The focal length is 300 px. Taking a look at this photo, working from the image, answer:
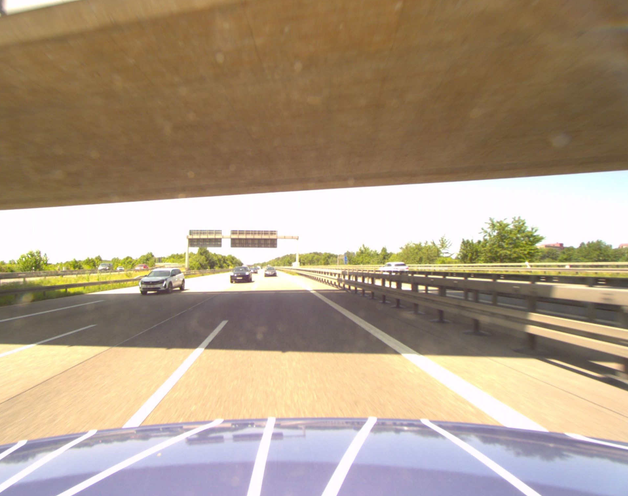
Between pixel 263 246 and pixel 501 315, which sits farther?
pixel 263 246

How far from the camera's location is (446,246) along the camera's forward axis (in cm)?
5298

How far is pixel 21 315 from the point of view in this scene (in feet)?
33.8

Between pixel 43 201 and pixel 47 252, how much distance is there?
1791 inches

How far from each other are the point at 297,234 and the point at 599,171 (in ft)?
156

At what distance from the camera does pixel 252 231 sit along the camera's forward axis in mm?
58396

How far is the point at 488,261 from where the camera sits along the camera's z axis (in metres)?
41.0

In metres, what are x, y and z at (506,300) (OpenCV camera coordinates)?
(3.23, 0.92, 5.60)

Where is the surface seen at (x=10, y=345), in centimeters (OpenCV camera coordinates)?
(-719, 227, 595)

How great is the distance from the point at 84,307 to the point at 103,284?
1174 cm

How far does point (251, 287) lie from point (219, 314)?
1224cm

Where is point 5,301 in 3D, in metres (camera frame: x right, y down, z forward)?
(-16.75, 2.82, 13.75)

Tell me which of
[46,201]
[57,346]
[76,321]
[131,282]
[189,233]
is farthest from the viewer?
[189,233]

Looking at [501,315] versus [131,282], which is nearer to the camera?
[501,315]

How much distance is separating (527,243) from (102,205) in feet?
132

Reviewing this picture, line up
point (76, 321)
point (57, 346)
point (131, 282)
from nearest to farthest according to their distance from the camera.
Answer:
1. point (57, 346)
2. point (76, 321)
3. point (131, 282)

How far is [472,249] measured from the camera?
41762mm

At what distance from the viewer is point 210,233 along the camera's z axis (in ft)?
187

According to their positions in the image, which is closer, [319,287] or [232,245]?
[319,287]

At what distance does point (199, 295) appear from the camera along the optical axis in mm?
17138

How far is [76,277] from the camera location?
2439 centimetres

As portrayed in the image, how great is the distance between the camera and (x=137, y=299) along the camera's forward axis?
1532 centimetres

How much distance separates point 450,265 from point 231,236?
124 ft
